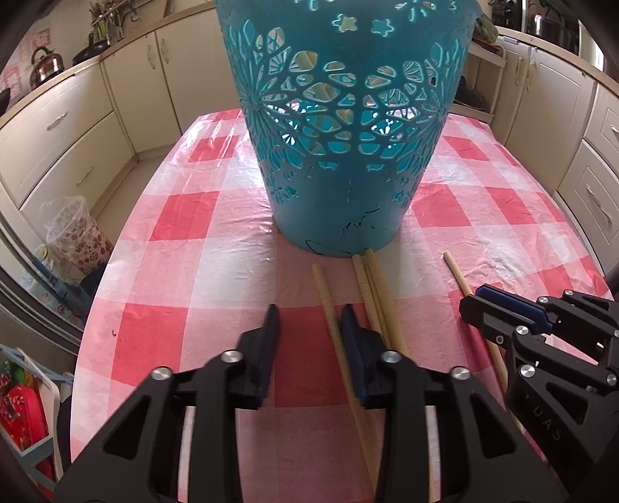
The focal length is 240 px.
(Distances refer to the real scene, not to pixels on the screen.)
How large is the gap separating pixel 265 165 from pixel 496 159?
12.86 inches

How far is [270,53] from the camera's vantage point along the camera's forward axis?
6.0cm

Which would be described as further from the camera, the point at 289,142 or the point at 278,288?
the point at 278,288

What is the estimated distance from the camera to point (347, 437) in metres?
0.088

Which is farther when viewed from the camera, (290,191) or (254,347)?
(290,191)

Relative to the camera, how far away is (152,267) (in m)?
0.149

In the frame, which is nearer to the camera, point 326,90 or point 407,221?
point 326,90

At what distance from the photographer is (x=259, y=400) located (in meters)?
0.063

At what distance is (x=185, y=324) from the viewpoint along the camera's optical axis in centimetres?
12.5

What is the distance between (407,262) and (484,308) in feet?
0.206

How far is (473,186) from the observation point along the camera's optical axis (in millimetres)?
203

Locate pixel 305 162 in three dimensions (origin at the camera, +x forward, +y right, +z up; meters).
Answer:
(0.098, -0.001, 0.038)

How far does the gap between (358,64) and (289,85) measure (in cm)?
2.6

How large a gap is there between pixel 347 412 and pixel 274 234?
0.124 meters

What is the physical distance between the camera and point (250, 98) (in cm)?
8.5

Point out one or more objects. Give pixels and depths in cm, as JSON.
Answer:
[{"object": "pale round wooden chopstick", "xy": [329, 306], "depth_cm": 13.3}, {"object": "shiny red-and-white checked plastic tablecloth", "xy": [186, 224], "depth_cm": 17.5}]

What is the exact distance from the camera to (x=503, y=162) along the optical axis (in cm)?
23.8

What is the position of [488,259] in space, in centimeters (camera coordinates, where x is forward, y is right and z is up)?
(14.8, 14.2, -0.7)
